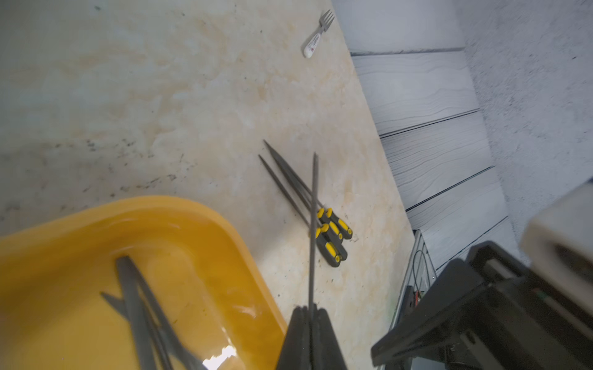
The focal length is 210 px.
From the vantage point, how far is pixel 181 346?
5.69 inches

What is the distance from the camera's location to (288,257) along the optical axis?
0.243 m

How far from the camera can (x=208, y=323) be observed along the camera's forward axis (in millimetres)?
161

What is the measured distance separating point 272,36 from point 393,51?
33.6 cm

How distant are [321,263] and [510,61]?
620mm

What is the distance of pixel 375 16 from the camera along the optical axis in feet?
1.573

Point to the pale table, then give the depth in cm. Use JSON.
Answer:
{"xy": [161, 112], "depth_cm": 17.4}

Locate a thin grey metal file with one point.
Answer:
[312,224]

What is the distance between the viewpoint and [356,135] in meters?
0.463

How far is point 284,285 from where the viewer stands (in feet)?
0.758

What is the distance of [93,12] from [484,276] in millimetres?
322

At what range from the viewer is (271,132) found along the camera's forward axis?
26.8 centimetres

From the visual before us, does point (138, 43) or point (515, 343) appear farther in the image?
point (138, 43)

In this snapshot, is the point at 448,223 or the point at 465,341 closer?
the point at 465,341

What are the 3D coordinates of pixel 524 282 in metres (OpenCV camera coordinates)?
(0.119, 0.045, 0.110)

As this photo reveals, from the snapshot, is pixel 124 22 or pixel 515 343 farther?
pixel 124 22

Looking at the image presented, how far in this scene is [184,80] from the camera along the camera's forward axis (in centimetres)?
19.5

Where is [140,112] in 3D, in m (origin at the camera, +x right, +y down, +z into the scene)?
(-0.127, -0.059, 0.162)

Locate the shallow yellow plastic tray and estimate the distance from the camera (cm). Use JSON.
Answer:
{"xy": [204, 221], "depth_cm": 12.5}

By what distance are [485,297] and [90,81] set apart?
0.286m
